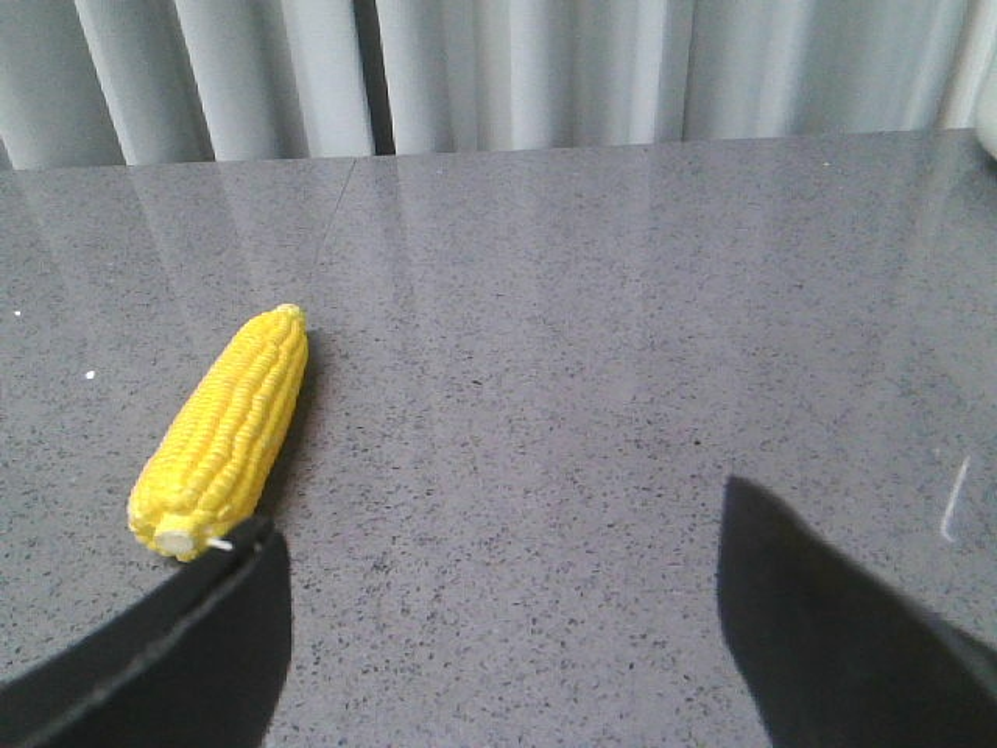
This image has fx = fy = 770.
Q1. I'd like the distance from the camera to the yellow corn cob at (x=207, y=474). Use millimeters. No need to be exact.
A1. About 319 millimetres.

